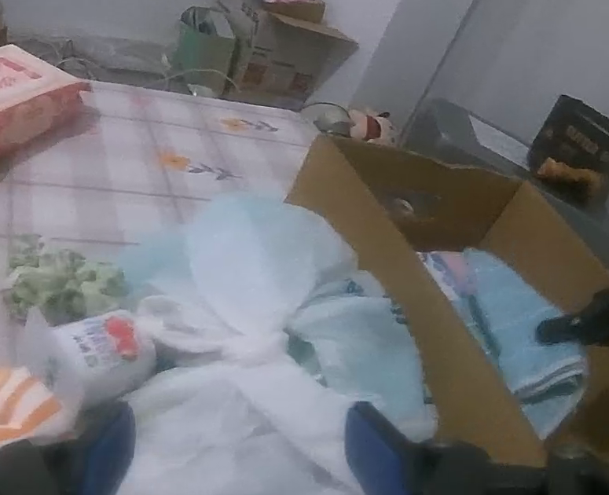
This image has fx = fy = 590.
Euclidean the green-patterned cloth at (61,276)–the box at (422,291) (cm) = 23
depth at the small white pack at (101,346) (cm) = 30
nearest to cam (the surface at (94,0)|the surface at (392,387)) = surface at (392,387)
the green-patterned cloth at (61,276) depth estimate (cm) = 35
the box at (422,291) depth estimate (cm) = 37
the surface at (478,151) z-depth (cm) = 132
sensor-to-surface at (511,136) distance (cm) = 155
